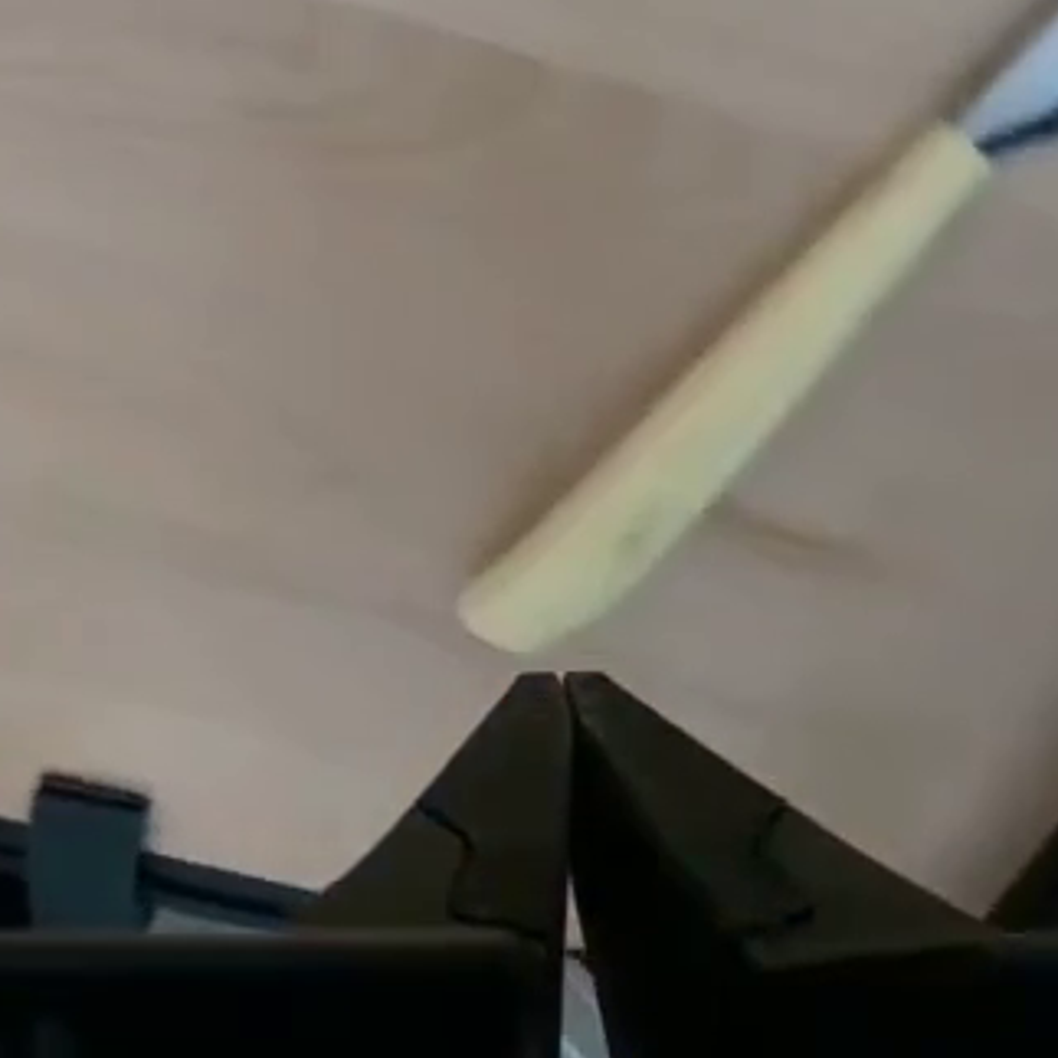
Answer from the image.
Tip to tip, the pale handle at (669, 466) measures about 12 centimetres.
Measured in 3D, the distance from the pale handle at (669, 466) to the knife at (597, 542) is 2 centimetres.
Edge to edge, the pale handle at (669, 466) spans 2 centimetres.
